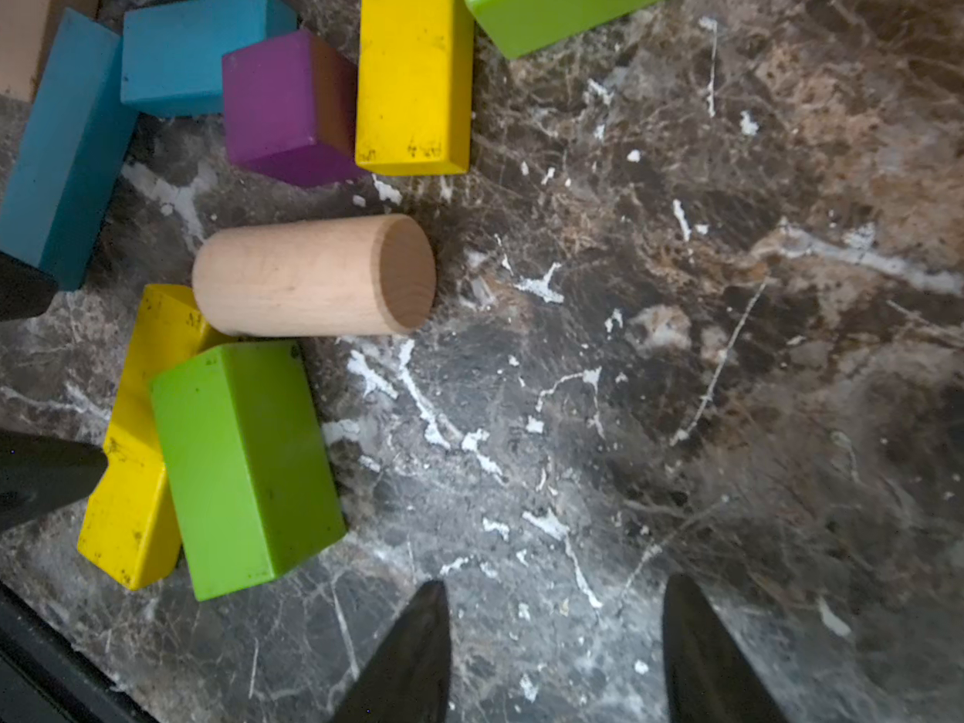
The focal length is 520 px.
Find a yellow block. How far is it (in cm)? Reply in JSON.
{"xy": [416, 18], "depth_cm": 14.3}
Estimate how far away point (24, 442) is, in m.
0.129
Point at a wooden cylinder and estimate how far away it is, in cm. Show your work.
Pixel: (319, 276)
Opposite edges: (192, 283), (434, 272)
Apparent size = √((434 − 192)² + (283 − 272)²) = 242 px
Physical size ≈ 6.6 cm
Depth = focal length × physical size / apparent size = 520 × 6.6 / 242 = 14.2 cm
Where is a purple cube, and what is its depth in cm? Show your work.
Pixel: (288, 79)
Opposite edges: (224, 116), (355, 102)
Apparent size = √((355 − 224)² + (116 − 102)²) = 132 px
Physical size ≈ 3.5 cm
Depth = focal length × physical size / apparent size = 520 × 3.5 / 132 = 13.8 cm
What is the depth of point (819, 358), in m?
0.127
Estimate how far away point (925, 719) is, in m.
0.120
